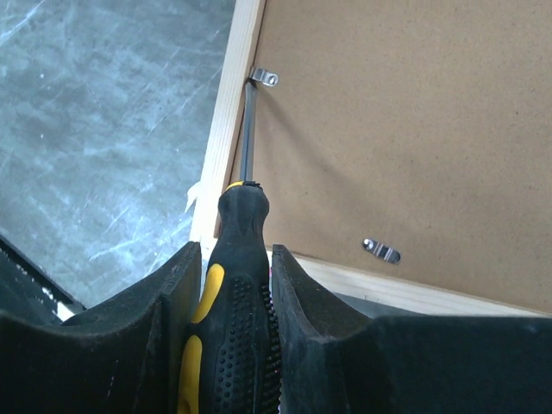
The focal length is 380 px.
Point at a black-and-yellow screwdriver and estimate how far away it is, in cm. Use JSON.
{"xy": [229, 364], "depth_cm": 9.8}
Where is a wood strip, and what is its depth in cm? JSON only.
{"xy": [237, 39], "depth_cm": 23.3}
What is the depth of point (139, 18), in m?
0.256
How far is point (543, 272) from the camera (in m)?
0.204
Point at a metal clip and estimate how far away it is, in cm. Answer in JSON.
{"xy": [374, 247], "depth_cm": 22.0}
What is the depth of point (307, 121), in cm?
22.8
